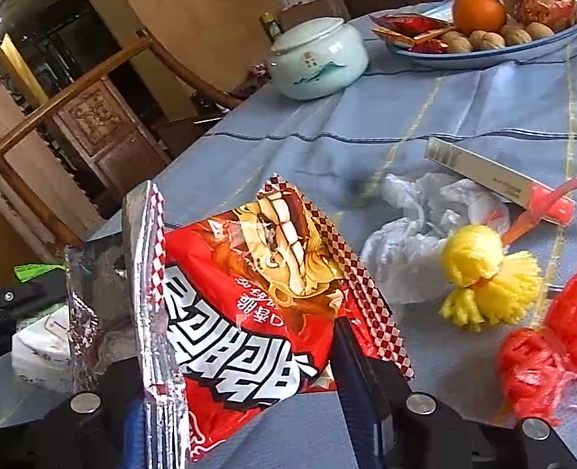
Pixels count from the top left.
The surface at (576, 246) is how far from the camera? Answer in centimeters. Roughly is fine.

About 19 centimeters.

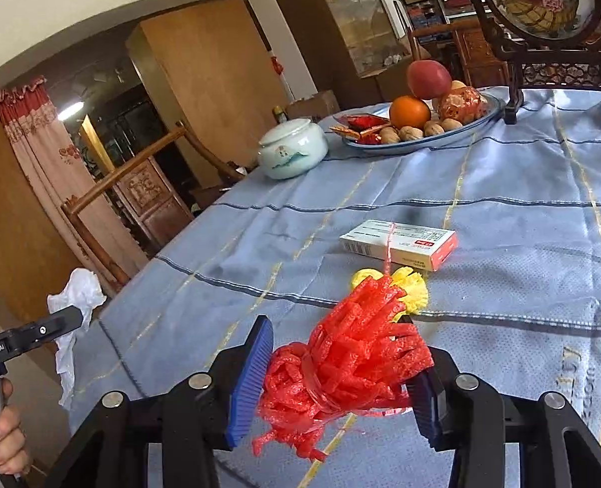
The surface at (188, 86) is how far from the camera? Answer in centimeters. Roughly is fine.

About 187 centimeters.

